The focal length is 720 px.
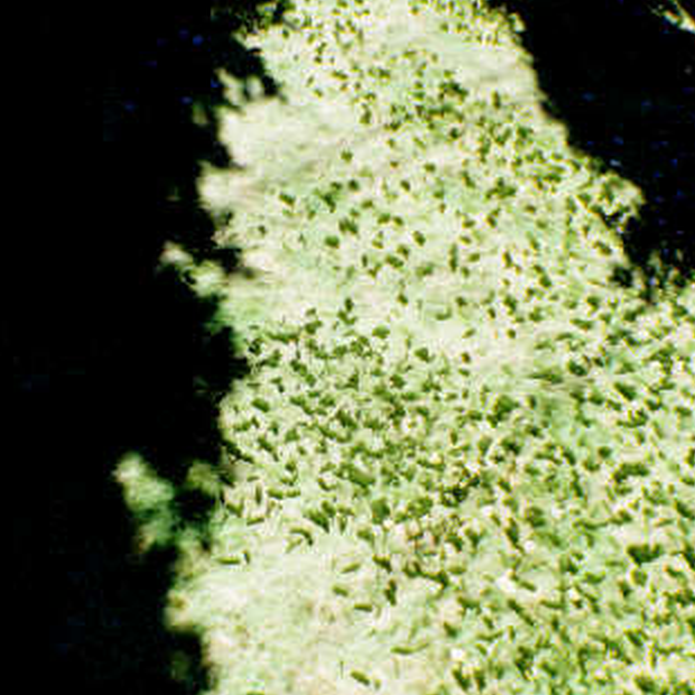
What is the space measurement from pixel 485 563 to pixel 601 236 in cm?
355

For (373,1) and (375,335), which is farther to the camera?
(373,1)

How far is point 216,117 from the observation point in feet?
19.5

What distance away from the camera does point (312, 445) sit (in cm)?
430

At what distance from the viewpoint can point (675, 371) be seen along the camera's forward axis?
18.9 ft

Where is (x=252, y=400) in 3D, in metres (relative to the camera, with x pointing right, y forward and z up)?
(-0.60, 4.35, -0.33)

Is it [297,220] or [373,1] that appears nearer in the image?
[297,220]

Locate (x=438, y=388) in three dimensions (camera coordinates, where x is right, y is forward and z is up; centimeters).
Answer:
(59, 485, -28)

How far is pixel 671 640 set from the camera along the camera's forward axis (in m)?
4.27

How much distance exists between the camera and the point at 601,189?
7039 millimetres

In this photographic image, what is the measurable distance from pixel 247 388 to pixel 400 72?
4.25 m

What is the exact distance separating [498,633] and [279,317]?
2352mm

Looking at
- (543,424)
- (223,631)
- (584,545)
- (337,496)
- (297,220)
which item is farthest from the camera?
(297,220)

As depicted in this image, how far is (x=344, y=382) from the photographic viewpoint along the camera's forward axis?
461 centimetres

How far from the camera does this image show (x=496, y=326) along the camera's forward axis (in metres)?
5.44

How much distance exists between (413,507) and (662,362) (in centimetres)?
260

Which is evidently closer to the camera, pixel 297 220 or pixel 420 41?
pixel 297 220

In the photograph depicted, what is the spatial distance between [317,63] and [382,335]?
3257mm

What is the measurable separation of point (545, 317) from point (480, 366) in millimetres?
869

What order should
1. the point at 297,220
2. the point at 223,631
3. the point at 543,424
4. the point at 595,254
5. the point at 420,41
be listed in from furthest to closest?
the point at 420,41, the point at 595,254, the point at 297,220, the point at 543,424, the point at 223,631

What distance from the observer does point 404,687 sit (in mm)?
3599

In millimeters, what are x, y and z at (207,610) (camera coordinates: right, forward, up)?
(-710, 3502, -1326)

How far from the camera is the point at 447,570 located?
4021 mm
